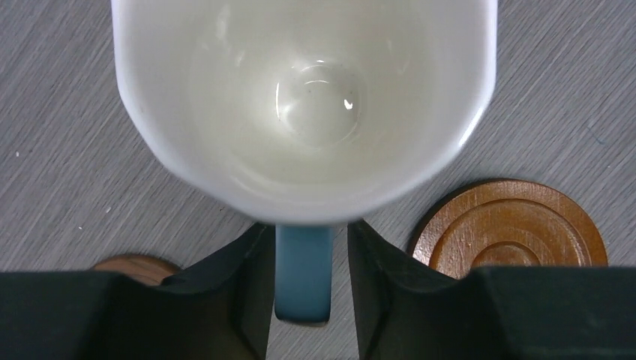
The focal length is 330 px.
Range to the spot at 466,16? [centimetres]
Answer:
around 7.0cm
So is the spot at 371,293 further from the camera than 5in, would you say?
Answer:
no
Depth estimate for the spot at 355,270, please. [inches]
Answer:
around 4.6in
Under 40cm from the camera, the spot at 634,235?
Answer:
yes
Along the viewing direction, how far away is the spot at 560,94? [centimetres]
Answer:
around 18.1cm
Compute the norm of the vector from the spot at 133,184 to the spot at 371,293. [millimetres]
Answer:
around 169mm
